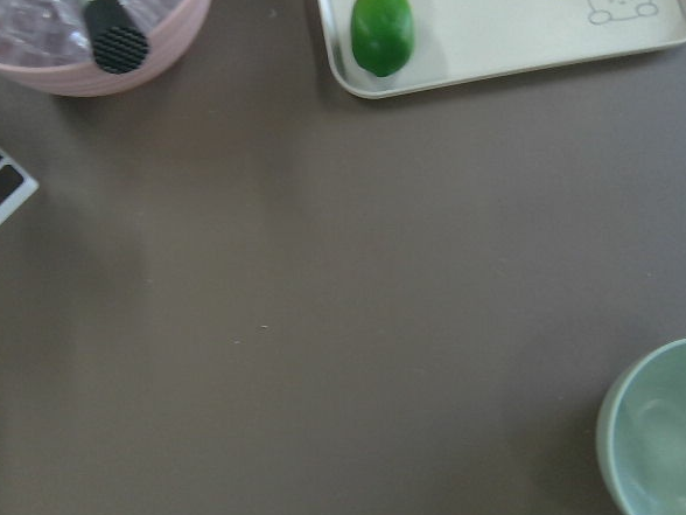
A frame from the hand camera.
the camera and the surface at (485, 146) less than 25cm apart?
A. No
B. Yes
A
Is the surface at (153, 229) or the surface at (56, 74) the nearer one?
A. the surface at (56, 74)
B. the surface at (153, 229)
A
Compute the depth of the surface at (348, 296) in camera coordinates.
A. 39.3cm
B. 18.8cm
A
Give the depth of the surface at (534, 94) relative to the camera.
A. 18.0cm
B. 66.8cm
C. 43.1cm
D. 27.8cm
C
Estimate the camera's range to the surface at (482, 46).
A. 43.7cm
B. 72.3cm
A
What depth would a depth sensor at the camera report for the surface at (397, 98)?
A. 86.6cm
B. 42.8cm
B
